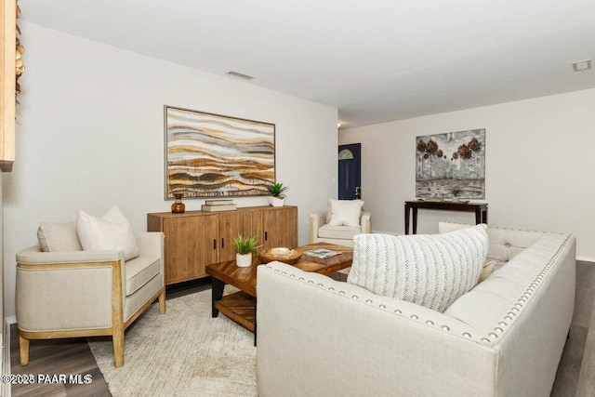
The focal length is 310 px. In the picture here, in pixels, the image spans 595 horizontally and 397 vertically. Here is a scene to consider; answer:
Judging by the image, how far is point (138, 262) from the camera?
2322 mm

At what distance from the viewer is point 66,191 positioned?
2750mm

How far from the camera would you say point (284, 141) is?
15.0ft

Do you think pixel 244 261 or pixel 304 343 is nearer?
pixel 304 343

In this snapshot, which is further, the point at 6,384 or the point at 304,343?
the point at 6,384

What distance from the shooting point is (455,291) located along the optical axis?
110 cm

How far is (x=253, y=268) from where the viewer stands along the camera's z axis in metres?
2.46

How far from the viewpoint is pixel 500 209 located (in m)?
5.13

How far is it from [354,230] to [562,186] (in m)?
3.18

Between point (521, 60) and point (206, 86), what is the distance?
11.3 feet

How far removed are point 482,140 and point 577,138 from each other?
121 cm

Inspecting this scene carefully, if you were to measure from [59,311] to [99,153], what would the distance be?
5.31 ft

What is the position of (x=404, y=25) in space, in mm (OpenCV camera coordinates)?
(888, -1430, 2598)

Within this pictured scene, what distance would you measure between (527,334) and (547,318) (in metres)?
0.37

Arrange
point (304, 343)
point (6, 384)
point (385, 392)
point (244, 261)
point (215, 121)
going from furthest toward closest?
point (215, 121)
point (244, 261)
point (6, 384)
point (304, 343)
point (385, 392)

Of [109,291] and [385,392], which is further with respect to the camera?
[109,291]

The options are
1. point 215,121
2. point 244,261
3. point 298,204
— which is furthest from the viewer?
point 298,204

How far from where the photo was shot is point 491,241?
2.19m

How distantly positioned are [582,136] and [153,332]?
226 inches

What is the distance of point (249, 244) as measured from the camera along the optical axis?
252 centimetres

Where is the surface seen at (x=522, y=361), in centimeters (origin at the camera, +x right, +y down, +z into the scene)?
(60, 43, 84)

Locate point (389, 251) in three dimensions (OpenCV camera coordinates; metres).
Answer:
(0.31, 0.18, 1.06)

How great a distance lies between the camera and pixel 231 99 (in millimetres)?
3932
